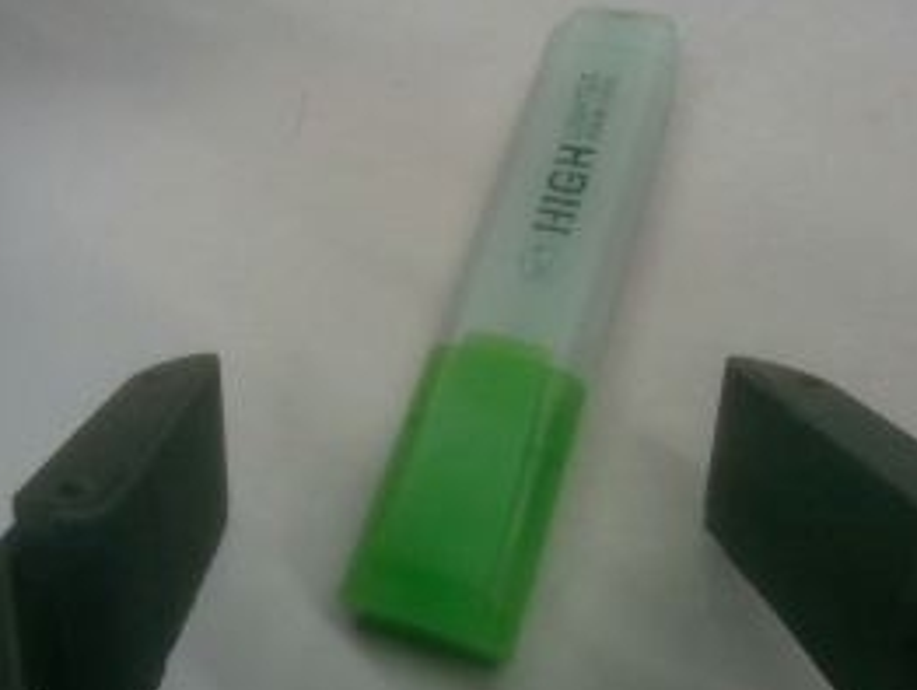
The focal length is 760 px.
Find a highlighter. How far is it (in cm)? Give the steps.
Position in the image: (523, 341)
Edges: (452, 300), (601, 350)
Span in the image = sqrt((601 - 452)**2 + (350 - 300)**2) = 157 px
Actual span ~ 2.4 cm
Depth = focal length * actual span / span in the image = 760 * 2.4 / 157 = 11.6 cm
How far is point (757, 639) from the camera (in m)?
0.100
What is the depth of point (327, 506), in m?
0.118
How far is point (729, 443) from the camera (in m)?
0.087
